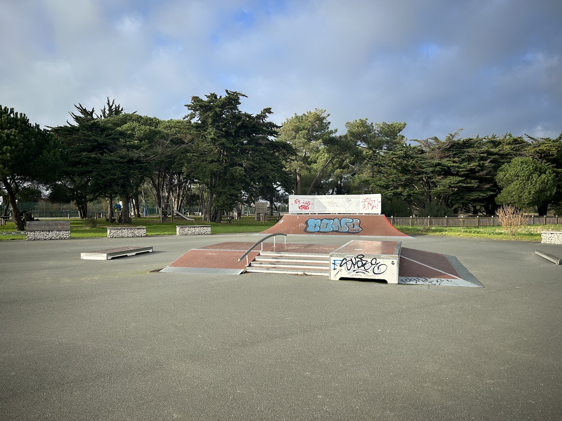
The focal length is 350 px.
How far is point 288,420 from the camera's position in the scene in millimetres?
3061

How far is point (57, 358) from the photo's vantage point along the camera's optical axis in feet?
14.2

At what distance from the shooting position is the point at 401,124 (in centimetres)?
5688

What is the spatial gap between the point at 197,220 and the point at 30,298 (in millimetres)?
41693

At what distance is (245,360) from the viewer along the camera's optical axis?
427cm

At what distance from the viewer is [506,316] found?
239 inches

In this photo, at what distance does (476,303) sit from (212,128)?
115 ft

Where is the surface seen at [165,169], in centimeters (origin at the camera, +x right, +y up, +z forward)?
(-1521, 535, 4634)

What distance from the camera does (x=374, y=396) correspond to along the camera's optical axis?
11.3 ft

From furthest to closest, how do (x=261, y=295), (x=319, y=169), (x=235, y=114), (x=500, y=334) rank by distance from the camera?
(x=319, y=169) > (x=235, y=114) > (x=261, y=295) > (x=500, y=334)

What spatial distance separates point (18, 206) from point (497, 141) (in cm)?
6922

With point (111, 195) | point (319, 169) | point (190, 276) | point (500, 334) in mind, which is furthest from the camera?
point (319, 169)

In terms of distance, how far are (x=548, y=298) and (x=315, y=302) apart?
4.81 metres

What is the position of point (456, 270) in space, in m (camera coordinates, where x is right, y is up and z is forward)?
(5.13, -1.77, 10.27)

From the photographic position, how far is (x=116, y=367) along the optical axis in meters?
4.10

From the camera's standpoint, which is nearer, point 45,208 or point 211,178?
point 211,178

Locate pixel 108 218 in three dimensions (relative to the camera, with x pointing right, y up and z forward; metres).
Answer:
(-20.70, -0.95, 42.19)

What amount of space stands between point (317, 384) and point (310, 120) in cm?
5121

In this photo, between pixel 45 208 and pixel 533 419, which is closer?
pixel 533 419

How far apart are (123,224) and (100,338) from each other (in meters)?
32.3

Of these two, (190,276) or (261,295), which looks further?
(190,276)

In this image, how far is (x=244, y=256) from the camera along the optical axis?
33.6 ft

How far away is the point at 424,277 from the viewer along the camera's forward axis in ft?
31.4
